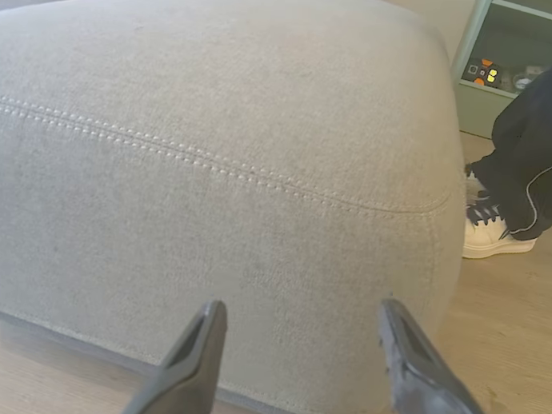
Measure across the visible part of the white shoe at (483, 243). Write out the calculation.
Actual size ≈ 11.4 cm
Opposite edges: (469, 258), (504, 222)
Size in the image = √((504 − 469)² + (258 − 222)²) = 50 px
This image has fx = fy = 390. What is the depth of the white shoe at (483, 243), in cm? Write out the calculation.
Distance from the camera = focal length × actual size ÷ size in the image = 390 × 11.4 ÷ 50 = 88.9 cm
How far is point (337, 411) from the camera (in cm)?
38.3
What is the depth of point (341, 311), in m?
0.296
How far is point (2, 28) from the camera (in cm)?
34.5
